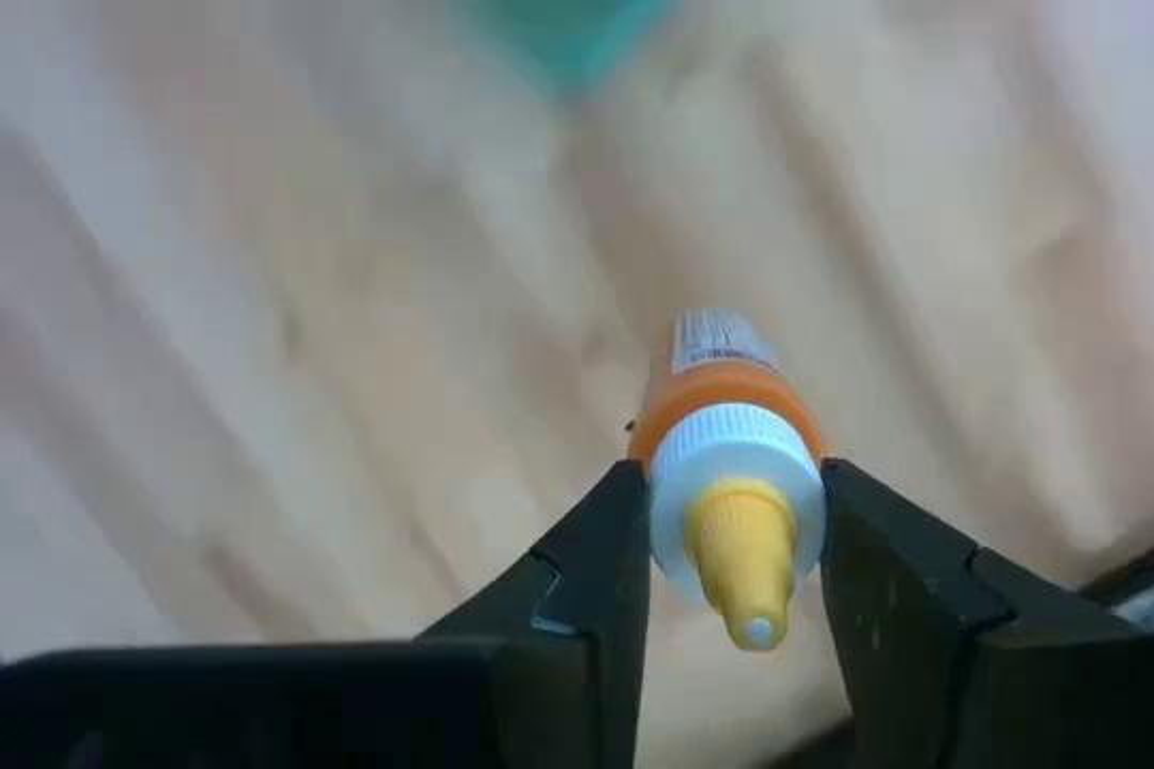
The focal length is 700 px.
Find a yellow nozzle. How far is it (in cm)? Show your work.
Location: (738, 535)
Edges: (741, 479), (741, 646)
Size in pixels = 646 - 479 = 167 px
Actual size ≈ 2.2 cm
Depth = focal length × actual size / size in pixels = 700 × 2.2 / 167 = 9.2 cm
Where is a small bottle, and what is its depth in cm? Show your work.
Location: (723, 447)
Edges: (651, 483), (820, 476)
Size in pixels = √((820 - 651)² + (483 - 476)²) = 169 px
Actual size ≈ 2.4 cm
Depth = focal length × actual size / size in pixels = 700 × 2.4 / 169 = 9.9 cm
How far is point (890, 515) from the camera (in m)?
0.086
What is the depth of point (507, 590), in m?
0.066
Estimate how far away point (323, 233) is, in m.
0.265
